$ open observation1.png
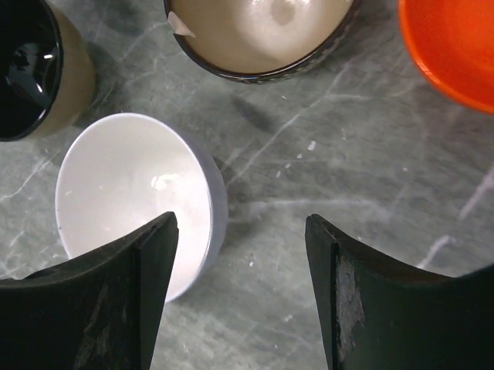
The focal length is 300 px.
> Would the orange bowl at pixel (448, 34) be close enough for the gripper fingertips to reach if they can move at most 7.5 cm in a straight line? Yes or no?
No
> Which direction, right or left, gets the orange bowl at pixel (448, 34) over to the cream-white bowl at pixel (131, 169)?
Left
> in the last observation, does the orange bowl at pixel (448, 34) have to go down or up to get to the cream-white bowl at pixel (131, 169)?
Down
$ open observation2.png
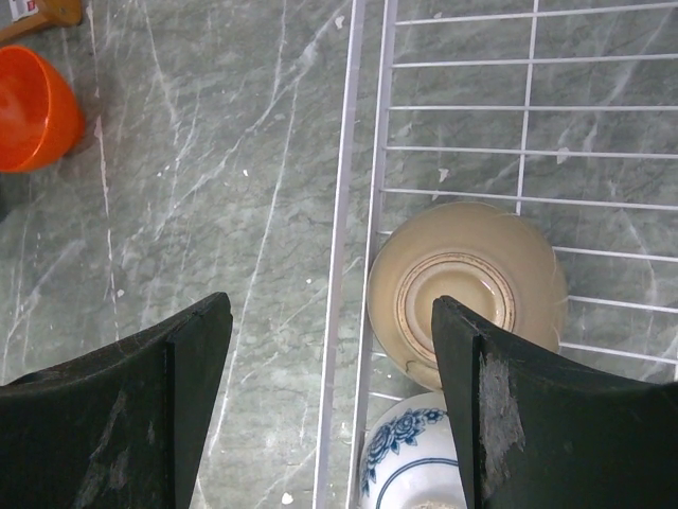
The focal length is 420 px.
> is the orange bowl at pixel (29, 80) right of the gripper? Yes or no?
No
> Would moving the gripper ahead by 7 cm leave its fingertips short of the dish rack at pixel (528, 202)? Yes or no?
Yes
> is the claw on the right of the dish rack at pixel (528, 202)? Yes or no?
No
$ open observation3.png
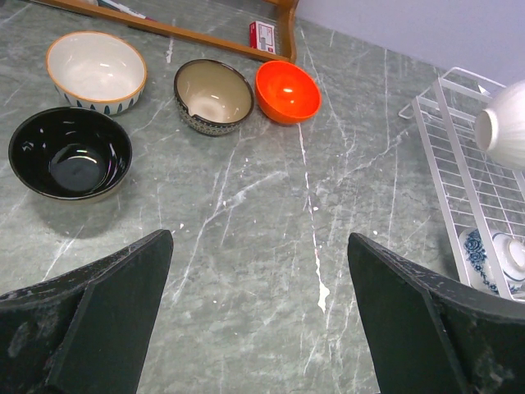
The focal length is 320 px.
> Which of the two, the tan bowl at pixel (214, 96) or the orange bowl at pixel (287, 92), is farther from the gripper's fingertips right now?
The orange bowl
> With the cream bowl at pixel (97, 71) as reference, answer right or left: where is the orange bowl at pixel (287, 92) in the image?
Right
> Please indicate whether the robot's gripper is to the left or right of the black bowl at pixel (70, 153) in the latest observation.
Right
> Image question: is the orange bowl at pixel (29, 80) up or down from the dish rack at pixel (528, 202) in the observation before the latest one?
Up
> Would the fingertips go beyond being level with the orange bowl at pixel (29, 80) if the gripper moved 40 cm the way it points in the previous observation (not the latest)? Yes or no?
Yes
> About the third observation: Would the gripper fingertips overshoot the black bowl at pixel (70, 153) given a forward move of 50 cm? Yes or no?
Yes
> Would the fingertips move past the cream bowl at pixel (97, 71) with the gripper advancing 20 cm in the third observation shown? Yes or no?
No
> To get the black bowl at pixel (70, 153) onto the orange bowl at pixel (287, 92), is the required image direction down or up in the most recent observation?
Up
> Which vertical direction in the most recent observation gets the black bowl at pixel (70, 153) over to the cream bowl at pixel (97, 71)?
Up
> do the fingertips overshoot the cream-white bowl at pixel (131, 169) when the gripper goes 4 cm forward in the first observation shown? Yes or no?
No
